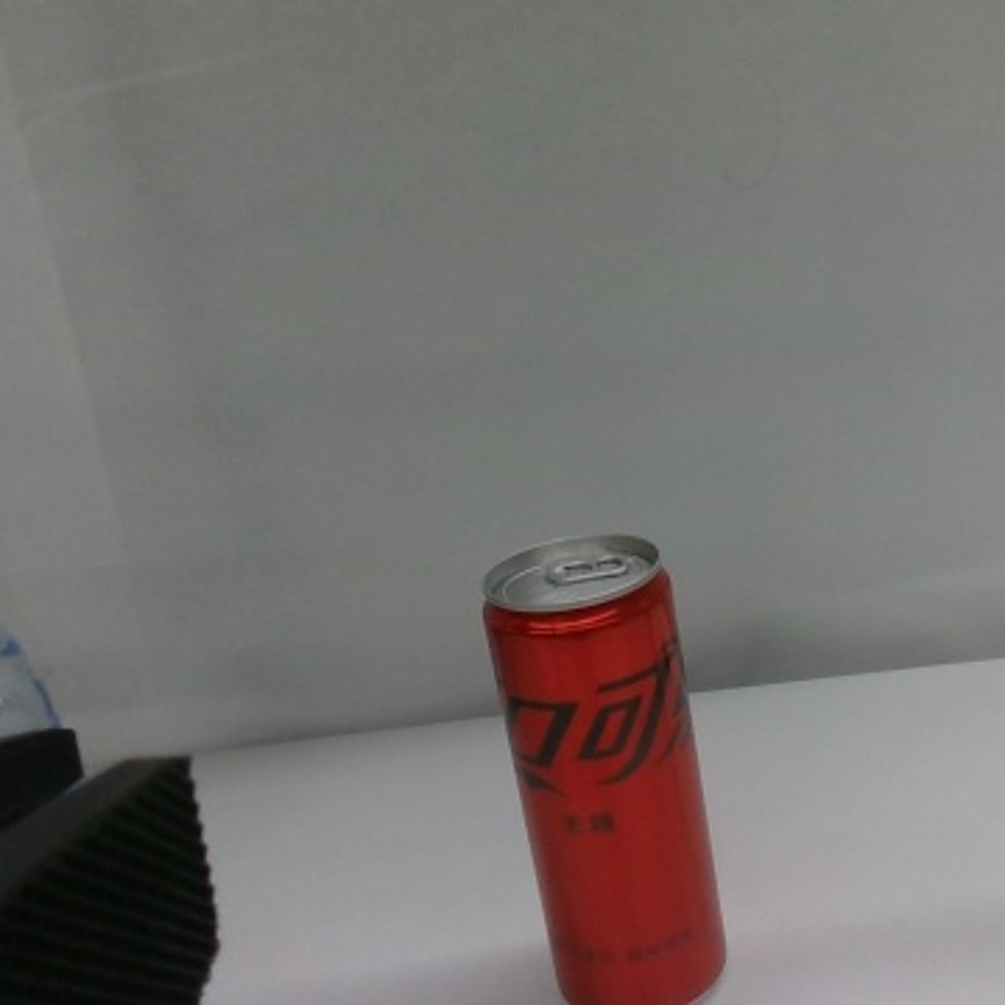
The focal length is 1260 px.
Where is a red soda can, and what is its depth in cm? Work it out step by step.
Location: (579, 612)
Endpoints: (521, 788), (695, 761)
Apparent size = sqrt((695 - 521)^2 + (788 - 761)^2) = 176 px
Actual size ≈ 5.2 cm
Depth = focal length * actual size / apparent size = 1260 * 5.2 / 176 = 37.2 cm
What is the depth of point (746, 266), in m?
0.569
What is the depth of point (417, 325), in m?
0.570
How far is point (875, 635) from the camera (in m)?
0.632
